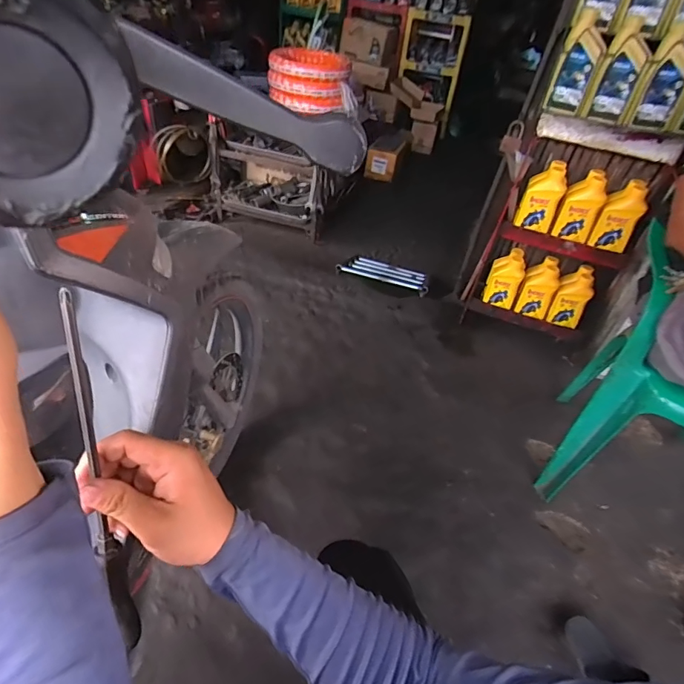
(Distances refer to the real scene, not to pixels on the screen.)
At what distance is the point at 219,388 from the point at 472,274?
1107mm

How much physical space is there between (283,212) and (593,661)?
206.2 centimetres

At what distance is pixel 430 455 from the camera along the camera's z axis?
1221 mm

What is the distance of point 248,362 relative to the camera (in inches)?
44.09

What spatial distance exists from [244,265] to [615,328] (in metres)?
1.353

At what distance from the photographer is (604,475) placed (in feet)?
4.141

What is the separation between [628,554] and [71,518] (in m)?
1.268

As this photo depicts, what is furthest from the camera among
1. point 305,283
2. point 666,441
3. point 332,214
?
point 332,214

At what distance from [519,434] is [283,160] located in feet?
5.776

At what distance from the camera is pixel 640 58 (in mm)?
981

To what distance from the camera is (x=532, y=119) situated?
1.313 m

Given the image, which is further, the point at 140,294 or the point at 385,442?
the point at 385,442

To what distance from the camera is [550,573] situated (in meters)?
1.018

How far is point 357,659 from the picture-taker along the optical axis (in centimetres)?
37.4

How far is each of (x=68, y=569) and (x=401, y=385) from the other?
4.000 ft

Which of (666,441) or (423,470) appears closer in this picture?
(423,470)

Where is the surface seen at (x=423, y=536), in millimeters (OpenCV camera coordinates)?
(198, 470, 1061)

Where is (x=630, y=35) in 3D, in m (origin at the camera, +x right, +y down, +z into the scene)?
(0.645, -0.687, 0.984)

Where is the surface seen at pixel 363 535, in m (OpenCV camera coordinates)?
(0.052, 0.456, 1.038)

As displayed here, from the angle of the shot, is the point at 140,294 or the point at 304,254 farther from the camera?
the point at 304,254

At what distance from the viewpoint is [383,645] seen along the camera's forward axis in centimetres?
37.7

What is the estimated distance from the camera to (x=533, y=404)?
5.352 feet

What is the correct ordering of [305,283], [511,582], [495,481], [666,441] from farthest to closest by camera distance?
[305,283] → [666,441] → [495,481] → [511,582]
